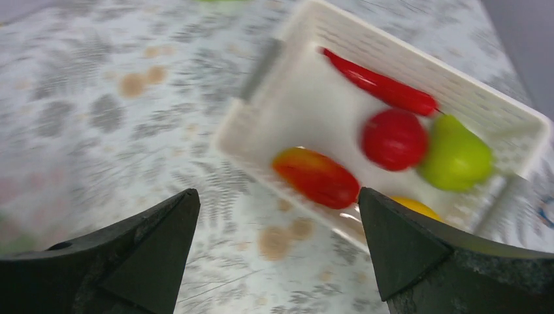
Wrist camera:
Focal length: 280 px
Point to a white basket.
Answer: <274, 84>
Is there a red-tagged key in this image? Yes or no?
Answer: no
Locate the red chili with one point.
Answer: <385, 88>
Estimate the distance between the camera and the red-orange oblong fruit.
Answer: 33.3 cm from the camera.
